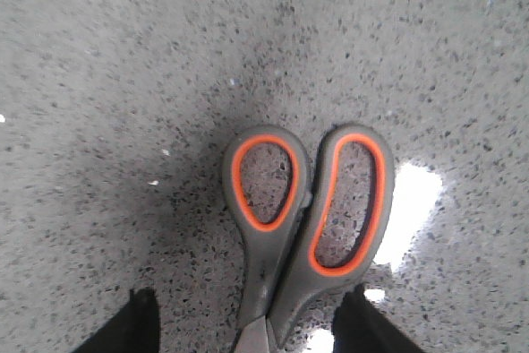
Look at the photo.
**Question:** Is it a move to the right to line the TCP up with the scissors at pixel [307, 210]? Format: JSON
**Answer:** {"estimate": true}

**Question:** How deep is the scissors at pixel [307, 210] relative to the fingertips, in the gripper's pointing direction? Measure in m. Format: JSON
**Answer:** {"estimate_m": 0.088}

